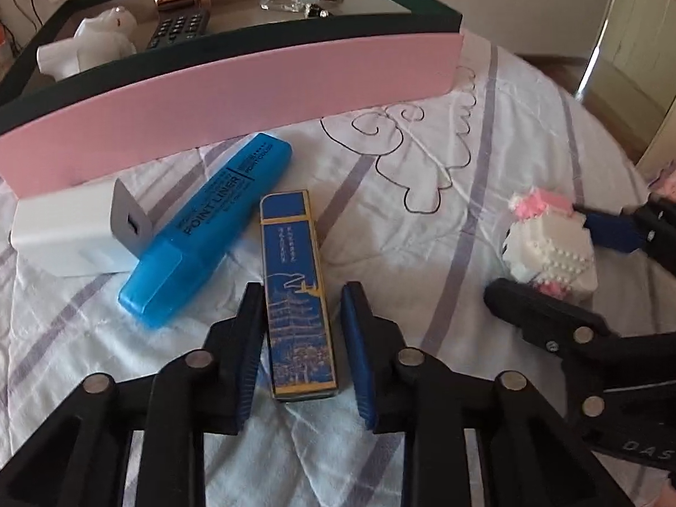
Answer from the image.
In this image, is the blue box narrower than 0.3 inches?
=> No
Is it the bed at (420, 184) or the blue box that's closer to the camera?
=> The blue box
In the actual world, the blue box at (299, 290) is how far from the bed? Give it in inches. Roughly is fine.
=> 3 inches
